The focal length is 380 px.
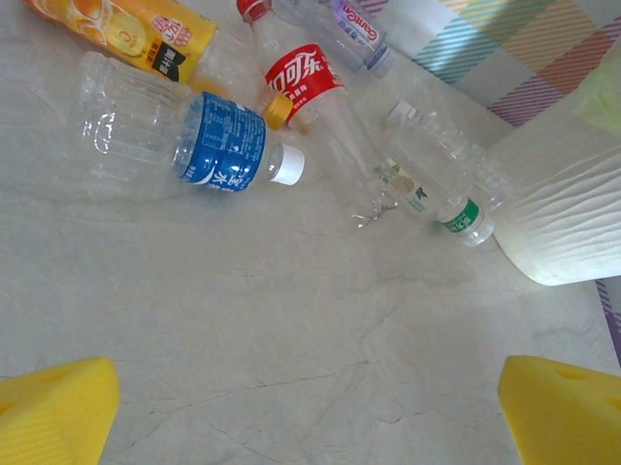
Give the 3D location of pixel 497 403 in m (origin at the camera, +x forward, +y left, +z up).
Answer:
(0.387, -0.197, -0.174)

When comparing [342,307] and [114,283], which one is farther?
[342,307]

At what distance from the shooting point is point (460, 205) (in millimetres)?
396

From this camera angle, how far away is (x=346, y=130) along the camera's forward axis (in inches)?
12.93

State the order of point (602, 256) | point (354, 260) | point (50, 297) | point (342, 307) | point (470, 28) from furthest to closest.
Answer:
point (470, 28) > point (602, 256) > point (354, 260) > point (342, 307) > point (50, 297)

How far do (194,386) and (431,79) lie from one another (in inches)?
20.27

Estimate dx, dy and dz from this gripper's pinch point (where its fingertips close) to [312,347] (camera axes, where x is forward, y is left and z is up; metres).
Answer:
(0.206, -0.005, -0.054)

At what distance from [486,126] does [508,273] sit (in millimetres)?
249

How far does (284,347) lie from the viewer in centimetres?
28.6

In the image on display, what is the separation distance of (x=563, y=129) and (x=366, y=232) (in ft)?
0.817

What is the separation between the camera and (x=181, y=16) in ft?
0.870

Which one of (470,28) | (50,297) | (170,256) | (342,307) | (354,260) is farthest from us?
(470,28)

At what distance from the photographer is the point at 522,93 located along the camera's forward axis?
60.0 cm

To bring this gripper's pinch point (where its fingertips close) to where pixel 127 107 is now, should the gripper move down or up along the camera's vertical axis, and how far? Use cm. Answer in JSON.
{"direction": "up", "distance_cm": 11.0}

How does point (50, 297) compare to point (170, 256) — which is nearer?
point (50, 297)

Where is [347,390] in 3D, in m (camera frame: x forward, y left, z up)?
(0.301, -0.034, -0.125)

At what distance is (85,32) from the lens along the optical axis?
261 millimetres

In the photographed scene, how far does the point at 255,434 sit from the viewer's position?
0.253m

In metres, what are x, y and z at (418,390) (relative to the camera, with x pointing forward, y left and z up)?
(0.339, -0.102, -0.141)

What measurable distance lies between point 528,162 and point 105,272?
0.454 m

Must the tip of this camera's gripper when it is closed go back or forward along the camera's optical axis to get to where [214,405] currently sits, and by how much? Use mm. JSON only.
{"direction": "forward", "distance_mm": 153}

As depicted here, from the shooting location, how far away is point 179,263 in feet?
0.876

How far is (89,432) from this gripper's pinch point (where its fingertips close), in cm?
5.0

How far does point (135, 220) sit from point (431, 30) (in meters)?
0.463

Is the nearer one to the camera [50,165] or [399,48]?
[50,165]

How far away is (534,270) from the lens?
0.479 m

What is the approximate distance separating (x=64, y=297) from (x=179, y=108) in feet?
0.441
